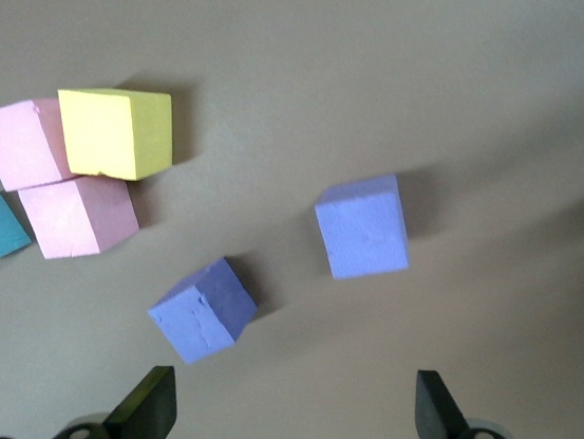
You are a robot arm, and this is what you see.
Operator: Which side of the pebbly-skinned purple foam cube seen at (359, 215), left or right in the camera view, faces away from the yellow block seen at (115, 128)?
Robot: right
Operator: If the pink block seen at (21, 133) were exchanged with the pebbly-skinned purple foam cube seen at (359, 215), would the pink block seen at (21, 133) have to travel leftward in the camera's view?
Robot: no
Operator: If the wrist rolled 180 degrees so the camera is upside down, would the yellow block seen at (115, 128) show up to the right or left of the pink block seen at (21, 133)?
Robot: left
